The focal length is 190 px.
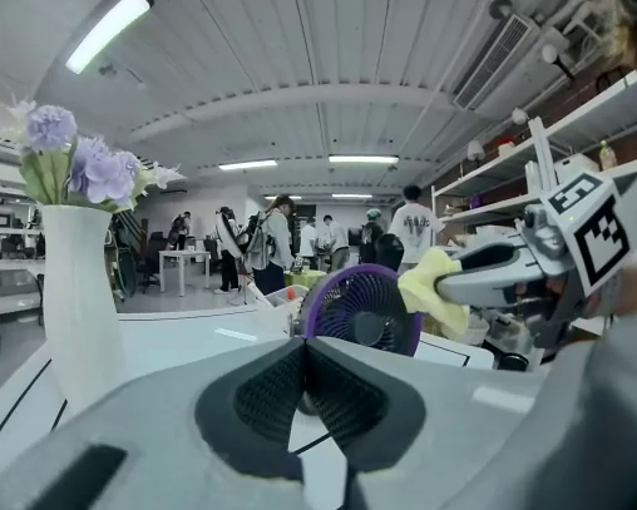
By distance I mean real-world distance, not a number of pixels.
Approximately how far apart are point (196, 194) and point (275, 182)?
219.5cm

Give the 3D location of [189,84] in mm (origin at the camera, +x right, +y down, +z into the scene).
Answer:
(-1533, -2074, 1480)

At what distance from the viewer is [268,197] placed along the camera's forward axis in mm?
5021

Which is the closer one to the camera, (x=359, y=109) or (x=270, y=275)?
(x=270, y=275)

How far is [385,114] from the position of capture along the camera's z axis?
2.308 m

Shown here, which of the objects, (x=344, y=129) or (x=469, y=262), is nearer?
(x=469, y=262)

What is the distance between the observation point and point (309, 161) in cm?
392.2

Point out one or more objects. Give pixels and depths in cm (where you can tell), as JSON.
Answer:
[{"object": "vase", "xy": [74, 303]}, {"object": "fan", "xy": [360, 310], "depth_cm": 23.2}]

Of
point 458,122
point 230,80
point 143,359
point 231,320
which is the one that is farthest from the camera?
point 458,122

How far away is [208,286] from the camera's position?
352.7 centimetres

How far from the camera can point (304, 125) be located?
2671 millimetres

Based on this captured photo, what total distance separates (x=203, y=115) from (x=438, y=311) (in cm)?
317.1

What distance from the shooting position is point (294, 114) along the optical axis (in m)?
2.379

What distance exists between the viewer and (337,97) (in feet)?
5.983

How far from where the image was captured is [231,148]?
3243 mm

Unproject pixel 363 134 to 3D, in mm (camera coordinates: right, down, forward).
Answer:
(795, -2057, 2877)

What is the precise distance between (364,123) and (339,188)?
2.253 metres

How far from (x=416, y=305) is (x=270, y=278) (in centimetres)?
163.4
